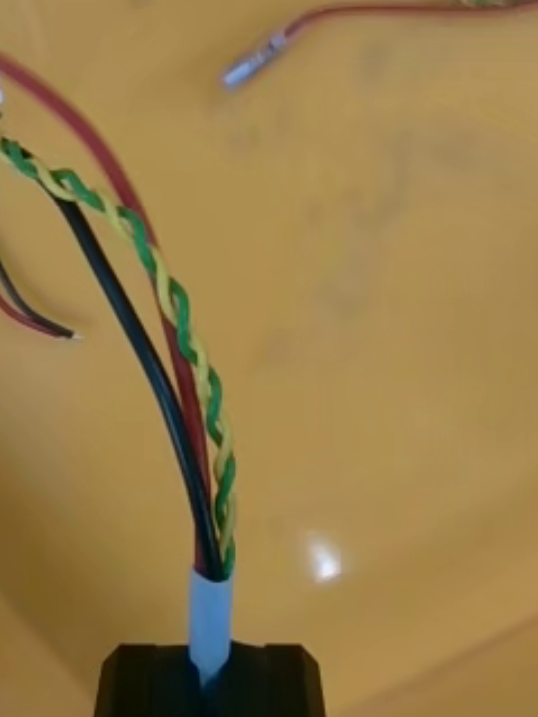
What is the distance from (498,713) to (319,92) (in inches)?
6.50

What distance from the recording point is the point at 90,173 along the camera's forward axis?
205 millimetres

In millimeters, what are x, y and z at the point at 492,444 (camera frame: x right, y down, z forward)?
(57, 21, 237)

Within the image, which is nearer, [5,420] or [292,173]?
[292,173]

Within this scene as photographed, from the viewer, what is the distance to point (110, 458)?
23.6cm

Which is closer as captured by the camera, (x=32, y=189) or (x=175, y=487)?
(x=32, y=189)

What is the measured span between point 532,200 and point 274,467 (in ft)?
0.308

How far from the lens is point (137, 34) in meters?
0.192

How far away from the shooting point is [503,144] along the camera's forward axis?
0.205m

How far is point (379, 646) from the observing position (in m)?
0.261

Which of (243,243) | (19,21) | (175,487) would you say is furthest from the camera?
(175,487)

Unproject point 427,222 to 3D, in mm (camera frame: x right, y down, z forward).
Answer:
(38, -33, 212)

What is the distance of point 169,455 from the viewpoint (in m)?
0.235

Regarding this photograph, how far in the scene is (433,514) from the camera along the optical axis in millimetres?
245

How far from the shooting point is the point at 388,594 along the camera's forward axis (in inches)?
10.02

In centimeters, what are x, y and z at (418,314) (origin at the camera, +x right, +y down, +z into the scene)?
(3.7, -1.1, 22.2)

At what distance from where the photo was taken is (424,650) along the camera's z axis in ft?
0.859

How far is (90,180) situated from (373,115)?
6.8cm

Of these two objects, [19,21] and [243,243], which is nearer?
[19,21]

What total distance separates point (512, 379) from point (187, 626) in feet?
0.364

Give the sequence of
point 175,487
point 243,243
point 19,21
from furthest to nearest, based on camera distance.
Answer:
point 175,487, point 243,243, point 19,21

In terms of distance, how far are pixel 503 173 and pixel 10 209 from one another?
0.386 ft

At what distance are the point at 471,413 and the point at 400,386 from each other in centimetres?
2.0
